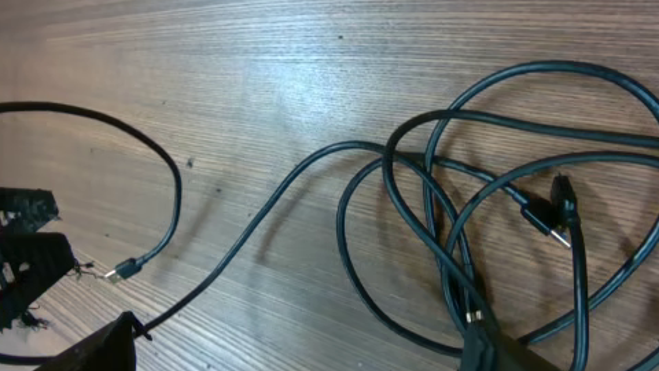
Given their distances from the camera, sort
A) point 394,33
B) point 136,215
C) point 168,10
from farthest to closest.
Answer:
point 136,215, point 168,10, point 394,33

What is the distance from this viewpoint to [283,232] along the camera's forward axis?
34.4cm

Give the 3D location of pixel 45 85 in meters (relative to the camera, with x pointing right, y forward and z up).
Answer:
(-0.328, 0.494, 0.115)

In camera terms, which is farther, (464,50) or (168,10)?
(168,10)

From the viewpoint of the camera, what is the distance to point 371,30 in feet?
1.000

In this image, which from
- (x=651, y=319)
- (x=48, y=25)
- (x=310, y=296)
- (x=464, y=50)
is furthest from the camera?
(x=48, y=25)

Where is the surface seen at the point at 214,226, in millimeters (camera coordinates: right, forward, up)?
(-98, 377, -35)

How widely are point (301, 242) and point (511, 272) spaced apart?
0.479ft

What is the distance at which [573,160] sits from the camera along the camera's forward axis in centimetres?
24.5

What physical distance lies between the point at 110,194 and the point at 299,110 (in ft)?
0.783

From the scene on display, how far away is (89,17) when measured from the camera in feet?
1.482

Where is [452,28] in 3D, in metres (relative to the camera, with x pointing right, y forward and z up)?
(0.076, 0.280, 0.098)

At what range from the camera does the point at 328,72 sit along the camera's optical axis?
1.054 ft

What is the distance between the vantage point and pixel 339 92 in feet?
1.042

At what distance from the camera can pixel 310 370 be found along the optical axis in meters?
0.337

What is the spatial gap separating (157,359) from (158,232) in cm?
12.2

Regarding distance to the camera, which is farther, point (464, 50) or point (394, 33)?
point (394, 33)

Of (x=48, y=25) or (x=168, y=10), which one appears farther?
(x=48, y=25)

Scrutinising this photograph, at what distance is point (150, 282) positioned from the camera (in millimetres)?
419

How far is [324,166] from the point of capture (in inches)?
12.82

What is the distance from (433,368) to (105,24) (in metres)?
0.436

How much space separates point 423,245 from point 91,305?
0.373 metres

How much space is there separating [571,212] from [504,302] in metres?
0.069
